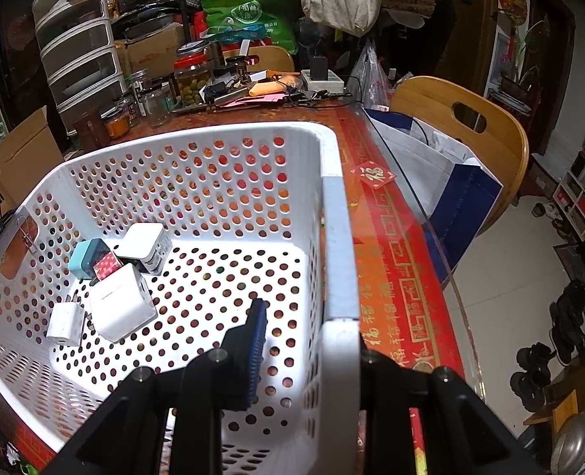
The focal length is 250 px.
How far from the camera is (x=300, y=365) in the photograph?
0.167 m

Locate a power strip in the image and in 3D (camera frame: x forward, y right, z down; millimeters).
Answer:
(323, 80), at (568, 81, -412)

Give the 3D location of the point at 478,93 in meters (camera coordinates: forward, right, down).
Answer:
(1.288, 1.396, -1.087)

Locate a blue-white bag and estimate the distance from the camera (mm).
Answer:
(438, 172), 401 mm

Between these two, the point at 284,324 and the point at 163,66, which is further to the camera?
the point at 163,66

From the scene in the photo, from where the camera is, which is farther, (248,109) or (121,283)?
(248,109)

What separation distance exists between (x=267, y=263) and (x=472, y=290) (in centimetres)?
121.6

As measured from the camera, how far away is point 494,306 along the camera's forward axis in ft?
3.051

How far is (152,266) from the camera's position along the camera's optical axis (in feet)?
0.704

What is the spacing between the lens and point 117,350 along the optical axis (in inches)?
6.66

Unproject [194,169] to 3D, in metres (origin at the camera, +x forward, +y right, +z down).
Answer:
(0.189, -0.079, -0.055)

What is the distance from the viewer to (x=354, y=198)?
0.299 m

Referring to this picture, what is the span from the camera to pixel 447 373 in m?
0.066

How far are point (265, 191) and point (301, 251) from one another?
6.7 centimetres

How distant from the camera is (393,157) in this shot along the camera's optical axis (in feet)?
1.203

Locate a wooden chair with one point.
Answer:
(467,123)

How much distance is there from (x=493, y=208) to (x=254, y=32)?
102.8cm

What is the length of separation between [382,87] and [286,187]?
0.697m

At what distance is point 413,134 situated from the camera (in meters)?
0.536
